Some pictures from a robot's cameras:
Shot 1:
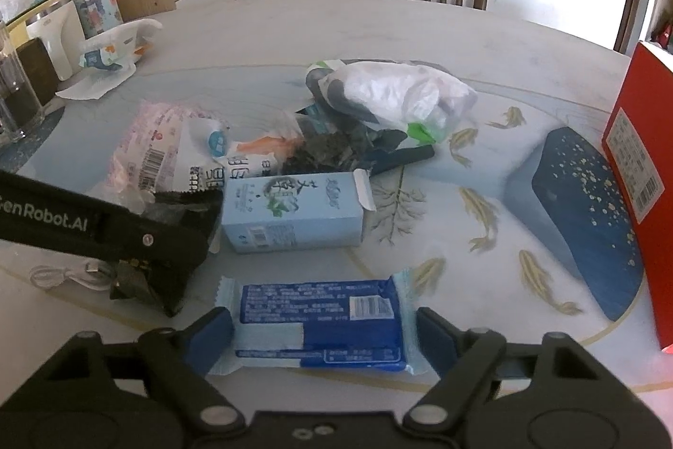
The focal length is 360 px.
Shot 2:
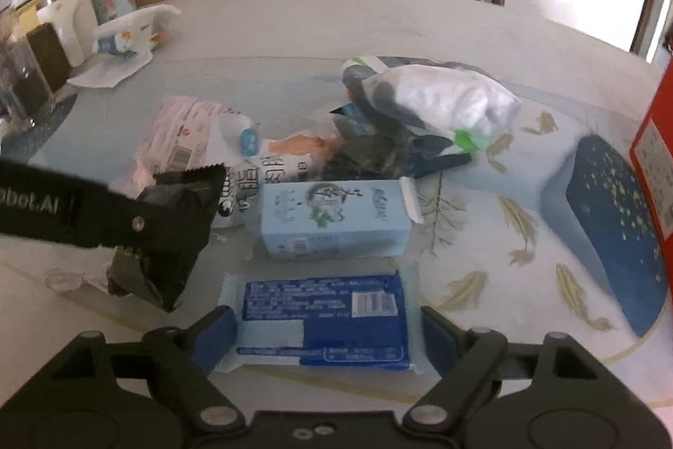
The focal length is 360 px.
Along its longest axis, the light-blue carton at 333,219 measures 76 mm.
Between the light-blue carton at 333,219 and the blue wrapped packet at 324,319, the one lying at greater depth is the light-blue carton.
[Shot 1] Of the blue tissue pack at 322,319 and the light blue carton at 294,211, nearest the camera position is the blue tissue pack.
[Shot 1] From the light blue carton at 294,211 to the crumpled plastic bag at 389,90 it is 80 mm.
